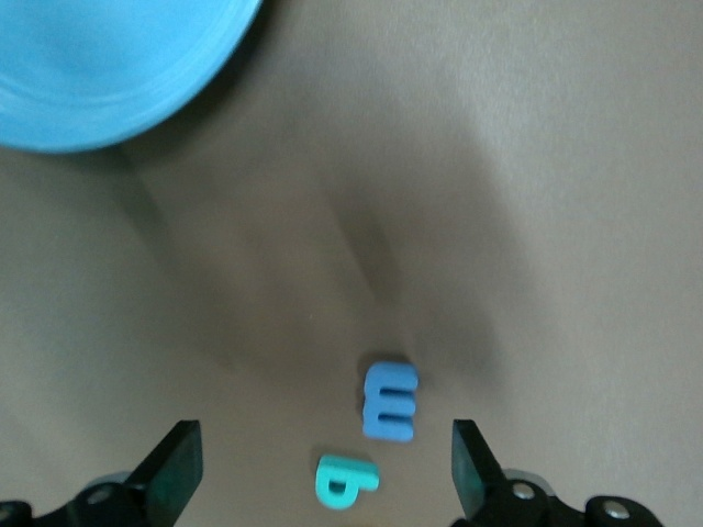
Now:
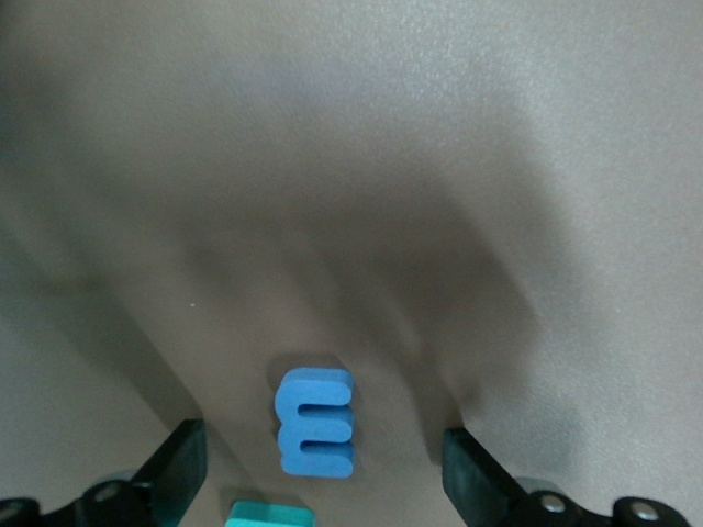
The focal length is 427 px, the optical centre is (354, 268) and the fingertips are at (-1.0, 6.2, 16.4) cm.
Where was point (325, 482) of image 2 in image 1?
[390, 444]
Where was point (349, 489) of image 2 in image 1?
[407, 450]
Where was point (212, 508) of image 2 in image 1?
[304, 460]
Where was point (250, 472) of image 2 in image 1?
[337, 434]
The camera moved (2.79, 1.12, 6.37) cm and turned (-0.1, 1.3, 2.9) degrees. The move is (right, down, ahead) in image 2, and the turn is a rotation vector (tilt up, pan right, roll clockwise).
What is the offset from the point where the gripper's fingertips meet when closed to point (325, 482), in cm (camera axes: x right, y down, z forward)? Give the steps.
Same point in image 1: (390, 444)
Lens distortion: small
Without the rotation = (390, 444) rotated by (0.1, -1.3, -2.9) degrees = (389, 441)
Parallax in x = 389 - 325 = 64 px
Pixels from centre = 389 - 354 = 35 px
Depth = (focal length · move right - pixels from centre · move ahead) / parallax = (427 · 2.79 - 35 · 6.37) / 64 = (1191.33 - 222.95) / 64 = 968.38 / 64 = 15.1 cm
Right of the camera = (x - centre x) · depth / focal length = (325 - 354) · 15.1 / 427 = -1.0 cm
Down from the camera = (y - centre y) · depth / focal length = (482 - 268) · 15.1 / 427 = 7.6 cm
Offset = (right, down, depth) - fingertips = (-1.0, 7.6, 15.1) - (-1.0, 6.2, 16.4) = (0.0, 1.4, -1.3) cm
Would closing now pinch that exact spot? maybe
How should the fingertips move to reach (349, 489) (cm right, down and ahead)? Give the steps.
Same point in image 1: (407, 450)
Lens distortion: small
Without the rotation = (407, 450) rotated by (0.1, -1.3, -2.9) degrees = (406, 446)
Parallax in x = 406 - 349 = 57 px
Pixels from centre = 406 - 354 = 52 px
Depth = (focal length · move right - pixels from centre · move ahead) / parallax = (427 · 2.79 - 52 · 6.37) / 57 = (1191.33 - 331.24) / 57 = 860.09 / 57 = 15.1 cm
Right of the camera = (x - centre x) · depth / focal length = (349 - 354) · 15.1 / 427 = -0.2 cm
Down from the camera = (y - centre y) · depth / focal length = (489 - 268) · 15.1 / 427 = 7.8 cm
Offset = (right, down, depth) - fingertips = (-0.2, 7.8, 15.1) - (-1.0, 6.2, 16.4) = (0.8, 1.6, -1.3) cm
Would closing now pinch that exact spot? maybe
